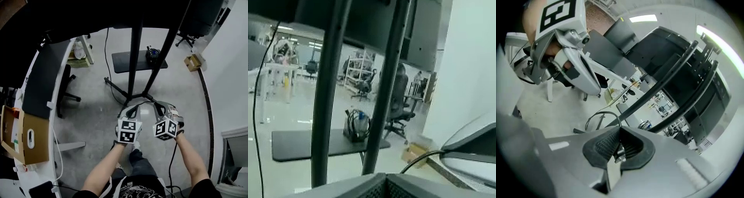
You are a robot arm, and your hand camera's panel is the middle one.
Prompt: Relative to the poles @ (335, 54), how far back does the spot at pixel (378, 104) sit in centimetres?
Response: Close to 14 cm.

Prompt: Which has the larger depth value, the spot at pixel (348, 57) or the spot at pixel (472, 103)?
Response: The farther one is the spot at pixel (348, 57).

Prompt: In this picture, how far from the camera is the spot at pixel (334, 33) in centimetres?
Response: It's about 32 cm away.

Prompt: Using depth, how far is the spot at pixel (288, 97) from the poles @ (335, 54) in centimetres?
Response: About 327 cm, straight-line.

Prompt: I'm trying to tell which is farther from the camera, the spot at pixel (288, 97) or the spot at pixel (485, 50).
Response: The spot at pixel (288, 97) is deeper.

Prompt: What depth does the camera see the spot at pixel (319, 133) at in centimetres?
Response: I'd estimate 35 cm.

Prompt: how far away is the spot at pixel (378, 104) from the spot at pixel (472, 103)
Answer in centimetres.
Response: That's roughly 121 cm.

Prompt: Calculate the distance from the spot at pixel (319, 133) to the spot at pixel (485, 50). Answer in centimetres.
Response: 157 cm

